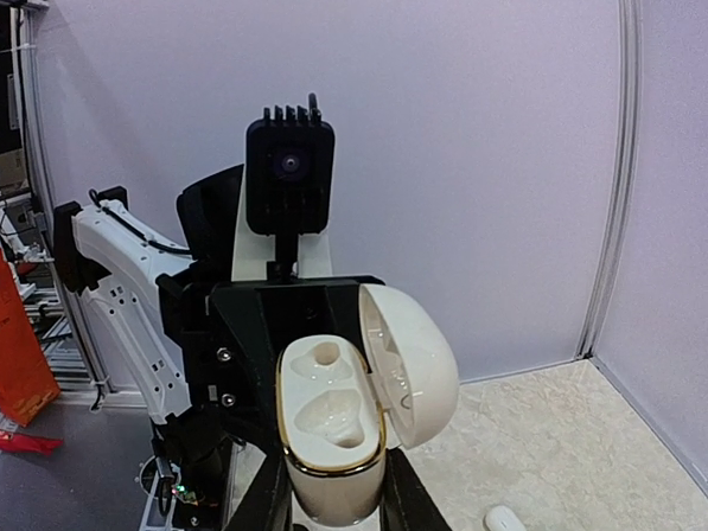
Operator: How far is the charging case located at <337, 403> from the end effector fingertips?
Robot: about 2.3cm
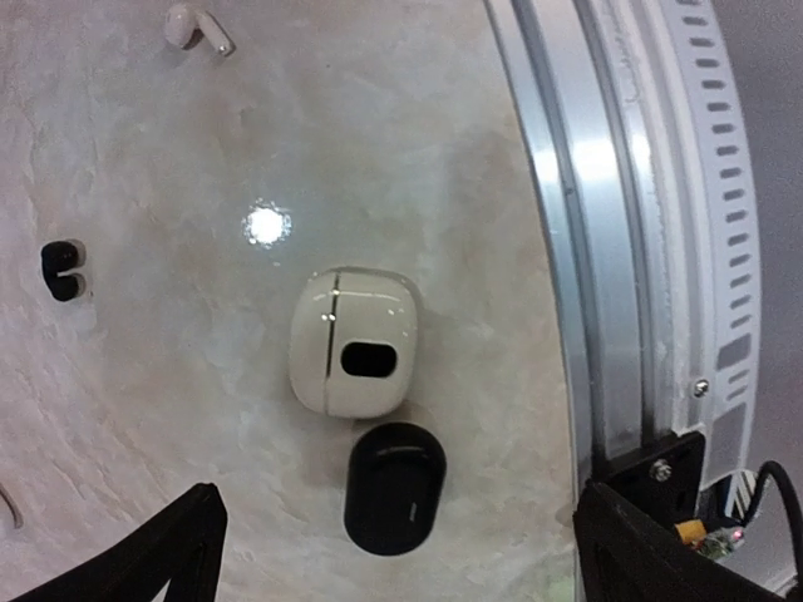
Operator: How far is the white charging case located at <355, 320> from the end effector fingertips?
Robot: about 6.7cm
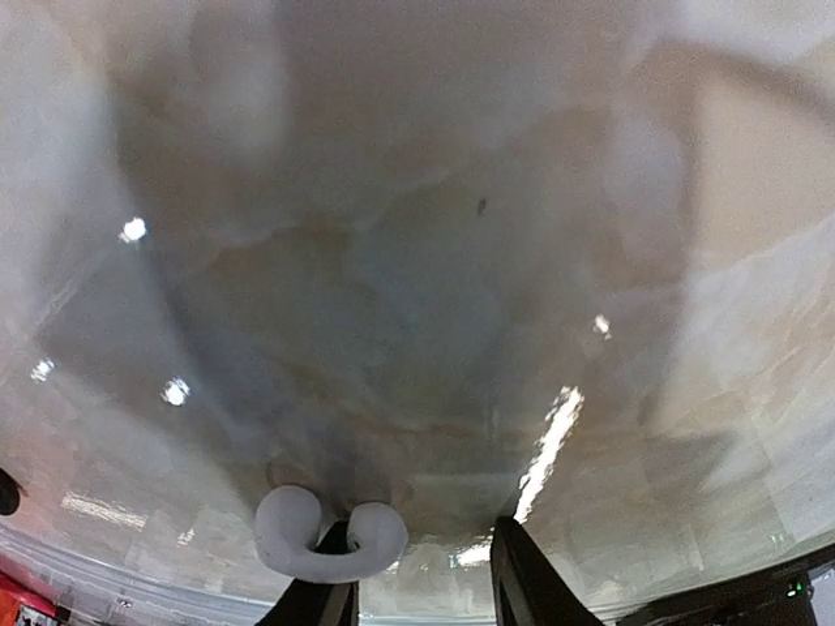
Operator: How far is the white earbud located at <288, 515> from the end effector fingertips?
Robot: about 3.5cm
